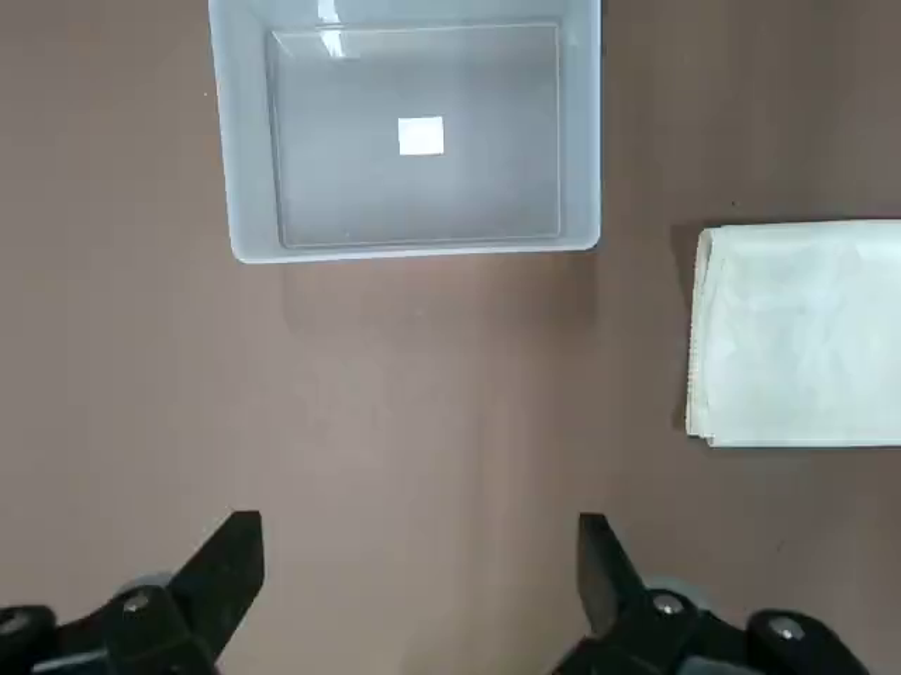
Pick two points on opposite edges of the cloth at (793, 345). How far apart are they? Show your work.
Actual span ~ 23.8 cm
Edge pixels: (793, 224), (793, 446)
Span in the image = 446 - 224 = 222 px
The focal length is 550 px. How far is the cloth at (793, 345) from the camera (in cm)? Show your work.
Depth = focal length * actual span / span in the image = 550 * 23.8 / 222 = 59.0 cm
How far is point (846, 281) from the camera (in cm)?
55.8
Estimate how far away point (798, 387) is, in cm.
58.2
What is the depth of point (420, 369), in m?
0.593
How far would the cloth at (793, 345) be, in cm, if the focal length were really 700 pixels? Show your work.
Depth = focal length * actual span / span in the image = 700 * 23.8 / 222 = 75.0 cm
